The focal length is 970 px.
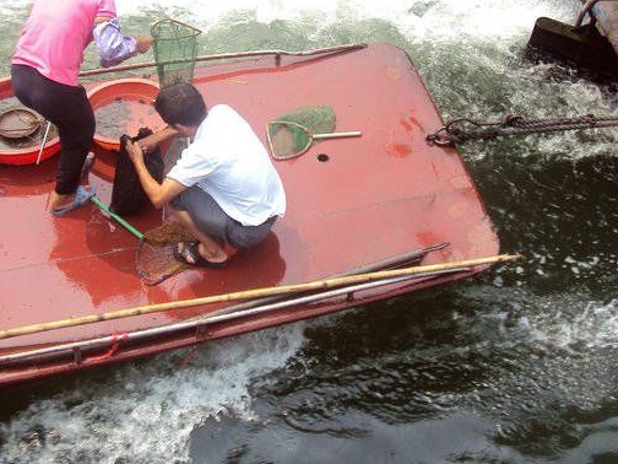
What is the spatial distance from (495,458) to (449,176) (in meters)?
1.96

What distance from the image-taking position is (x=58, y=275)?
626 cm

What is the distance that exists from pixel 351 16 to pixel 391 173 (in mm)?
3740

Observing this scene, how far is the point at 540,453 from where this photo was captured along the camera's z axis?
248 inches

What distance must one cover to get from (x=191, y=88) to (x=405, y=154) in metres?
1.97

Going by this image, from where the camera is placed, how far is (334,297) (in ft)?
20.3

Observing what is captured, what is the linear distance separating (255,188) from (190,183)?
405 mm

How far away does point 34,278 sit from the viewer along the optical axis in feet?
20.4

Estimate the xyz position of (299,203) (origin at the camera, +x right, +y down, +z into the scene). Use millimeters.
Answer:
(-65, -204, 6821)

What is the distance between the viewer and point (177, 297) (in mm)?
6211

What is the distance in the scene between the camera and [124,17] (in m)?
10.1

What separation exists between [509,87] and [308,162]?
2968 mm

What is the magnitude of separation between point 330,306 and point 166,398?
1.26 metres

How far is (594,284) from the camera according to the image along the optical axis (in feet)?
24.3

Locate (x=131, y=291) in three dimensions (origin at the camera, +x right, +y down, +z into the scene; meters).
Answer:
(-1.13, 0.38, 6.23)

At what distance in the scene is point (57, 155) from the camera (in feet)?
22.8

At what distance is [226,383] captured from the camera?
658cm

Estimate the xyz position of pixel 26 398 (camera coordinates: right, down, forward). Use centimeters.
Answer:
(-184, 108, 641)
